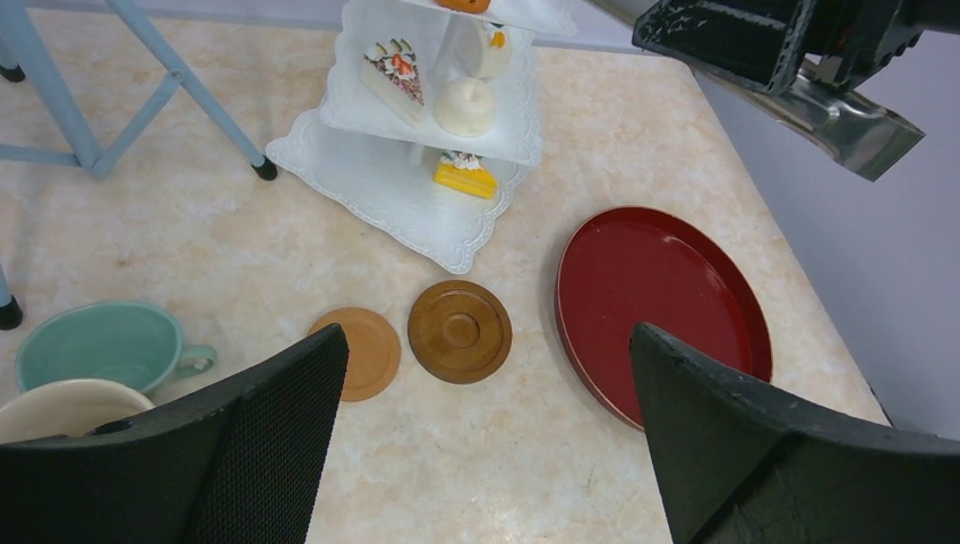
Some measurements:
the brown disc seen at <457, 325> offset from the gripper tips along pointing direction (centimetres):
20.3
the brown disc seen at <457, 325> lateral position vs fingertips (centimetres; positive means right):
-3.2
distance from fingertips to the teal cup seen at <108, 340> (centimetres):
37.3
